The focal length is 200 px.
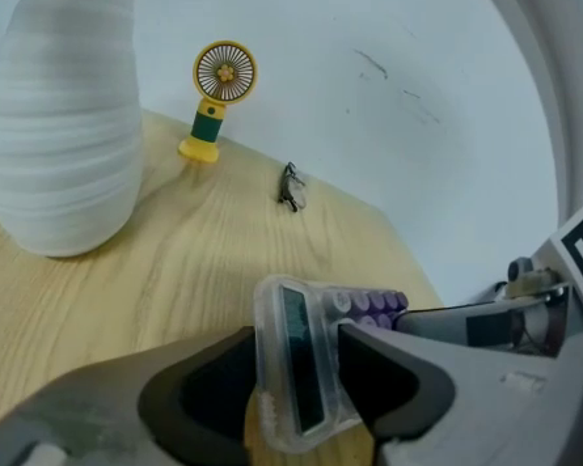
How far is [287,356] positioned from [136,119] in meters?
0.161

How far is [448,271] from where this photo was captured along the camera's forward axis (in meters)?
0.646

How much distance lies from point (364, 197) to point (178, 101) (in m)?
0.428

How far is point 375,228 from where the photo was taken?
358 millimetres

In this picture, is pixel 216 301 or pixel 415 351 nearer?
pixel 415 351

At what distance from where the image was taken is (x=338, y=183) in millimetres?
412

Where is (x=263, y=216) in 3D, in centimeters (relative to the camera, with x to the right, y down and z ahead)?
(-3.0, -1.8, 21.4)

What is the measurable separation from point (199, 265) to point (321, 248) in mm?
136

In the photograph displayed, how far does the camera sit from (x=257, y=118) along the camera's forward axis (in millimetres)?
313

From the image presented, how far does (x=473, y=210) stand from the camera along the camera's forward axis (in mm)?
488

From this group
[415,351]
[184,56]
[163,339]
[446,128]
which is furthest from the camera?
[446,128]

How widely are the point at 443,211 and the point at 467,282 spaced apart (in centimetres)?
51.7

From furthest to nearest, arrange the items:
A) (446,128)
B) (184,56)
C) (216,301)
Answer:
(446,128), (184,56), (216,301)

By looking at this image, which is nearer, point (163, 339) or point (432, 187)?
point (163, 339)

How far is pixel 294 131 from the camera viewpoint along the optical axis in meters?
0.335

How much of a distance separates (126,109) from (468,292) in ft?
3.790

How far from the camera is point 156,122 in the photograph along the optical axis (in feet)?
0.834

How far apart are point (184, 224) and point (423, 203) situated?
537 millimetres

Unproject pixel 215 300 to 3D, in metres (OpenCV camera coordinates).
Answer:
(-0.050, 0.045, 0.122)

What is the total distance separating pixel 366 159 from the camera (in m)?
0.379

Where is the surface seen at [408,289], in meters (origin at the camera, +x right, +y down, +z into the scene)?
(0.167, 0.083, 0.256)

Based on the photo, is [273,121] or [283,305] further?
[273,121]

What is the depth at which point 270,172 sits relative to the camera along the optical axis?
30.9cm
